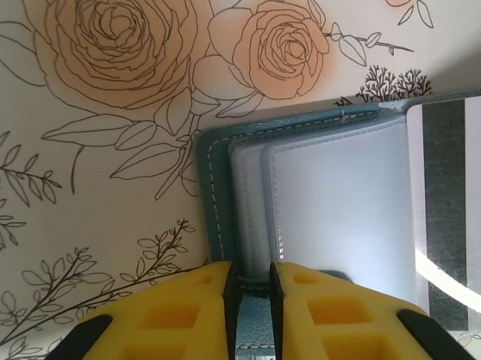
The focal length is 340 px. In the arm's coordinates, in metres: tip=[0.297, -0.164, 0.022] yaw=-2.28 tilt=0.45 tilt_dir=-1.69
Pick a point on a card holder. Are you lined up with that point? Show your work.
Card holder: at (315, 196)
Spot straight below the gripper: (254, 275)
Gap right in the image ≈ 0.019 m
Gap up in the image ≈ 0.021 m
Image right, in the arm's axes = (cos(yaw), sin(yaw)) = (cos(-2.28), sin(-2.28)) = (-0.651, -0.759)
Image up, in the arm's axes = (-sin(yaw), cos(yaw)) = (0.759, -0.651)
Move = gap right * image right + gap up * image up = 0.019 * (-0.651, -0.759) + 0.021 * (0.759, -0.651) = (0.004, -0.028) m
Target = tip + move = (0.297, -0.164) + (0.004, -0.028) = (0.301, -0.192) m
Distance to move = sqrt(0.004^2 + (-0.028)^2) = 0.028 m
Lined up (within 0.02 m)? 0.028 >= 0.02, so no
